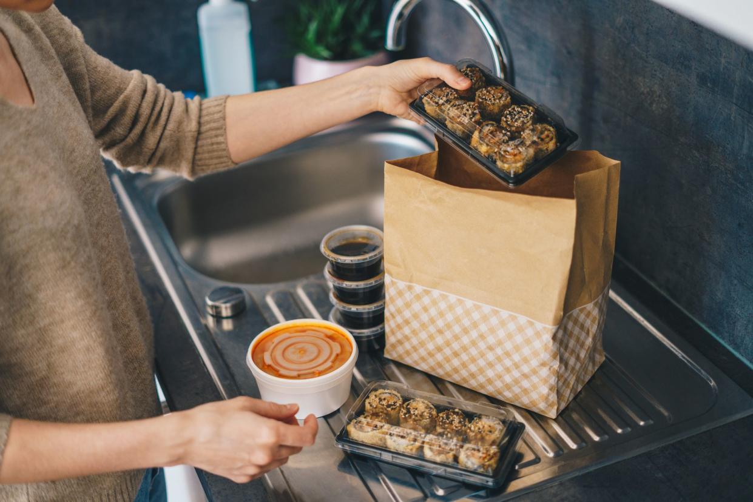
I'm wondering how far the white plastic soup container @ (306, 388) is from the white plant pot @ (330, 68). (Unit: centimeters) Somewhere around 76.7 centimeters.
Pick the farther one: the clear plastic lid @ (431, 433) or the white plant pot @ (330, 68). The white plant pot is the farther one.
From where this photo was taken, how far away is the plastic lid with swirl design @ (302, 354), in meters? Around 1.243 meters.
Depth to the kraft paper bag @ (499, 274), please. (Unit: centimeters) Estimated at 116.2 centimeters.
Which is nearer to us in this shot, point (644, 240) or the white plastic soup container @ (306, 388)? It's the white plastic soup container @ (306, 388).
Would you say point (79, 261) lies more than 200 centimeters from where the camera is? no
